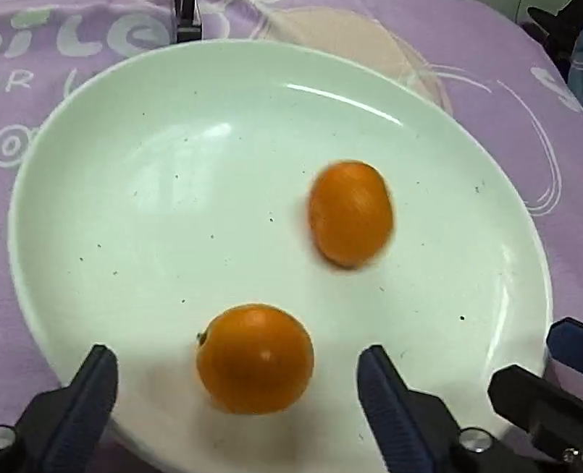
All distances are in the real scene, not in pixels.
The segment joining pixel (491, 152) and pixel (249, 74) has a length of 17.6 centimetres.
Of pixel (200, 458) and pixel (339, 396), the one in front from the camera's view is pixel (200, 458).
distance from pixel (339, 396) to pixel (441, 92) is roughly 24.9 centimetres
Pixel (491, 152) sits 29.3 centimetres from the camera.
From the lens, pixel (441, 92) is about 31.8 centimetres away.
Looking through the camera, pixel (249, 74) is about 25.5 centimetres away.
